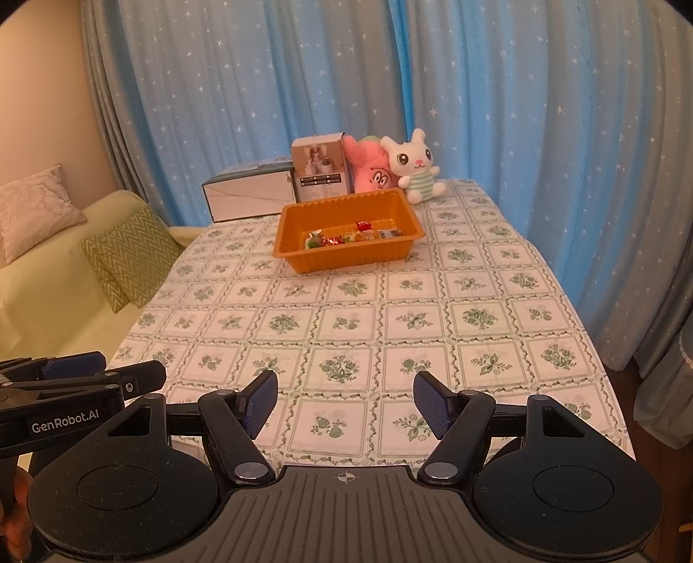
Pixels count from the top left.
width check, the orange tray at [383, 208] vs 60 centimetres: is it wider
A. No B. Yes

A. No

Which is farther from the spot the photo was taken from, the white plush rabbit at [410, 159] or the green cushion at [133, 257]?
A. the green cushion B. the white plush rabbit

A. the green cushion

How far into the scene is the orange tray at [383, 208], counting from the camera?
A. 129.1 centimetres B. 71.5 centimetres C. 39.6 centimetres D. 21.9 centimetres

B. 71.5 centimetres

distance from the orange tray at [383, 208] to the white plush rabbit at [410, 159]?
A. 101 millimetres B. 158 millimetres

B. 158 millimetres

